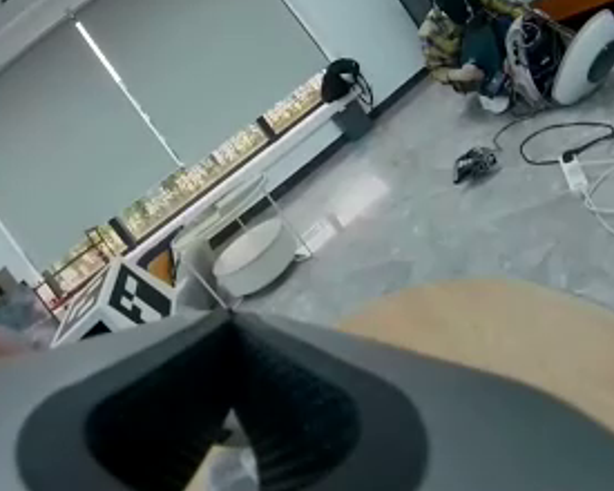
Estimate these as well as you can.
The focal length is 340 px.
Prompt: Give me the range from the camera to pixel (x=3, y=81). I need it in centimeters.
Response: The depth is 213.0 centimeters.

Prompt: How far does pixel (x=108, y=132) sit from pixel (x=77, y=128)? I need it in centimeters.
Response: About 31.5 centimeters apart.

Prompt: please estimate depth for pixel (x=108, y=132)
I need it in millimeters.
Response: Looks like 2639 millimeters.

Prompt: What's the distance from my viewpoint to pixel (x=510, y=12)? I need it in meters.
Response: Somewhere near 1.282 meters.

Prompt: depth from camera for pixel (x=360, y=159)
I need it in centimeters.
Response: It's 258.7 centimeters away.

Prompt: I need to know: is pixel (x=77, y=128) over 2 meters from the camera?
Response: Yes.

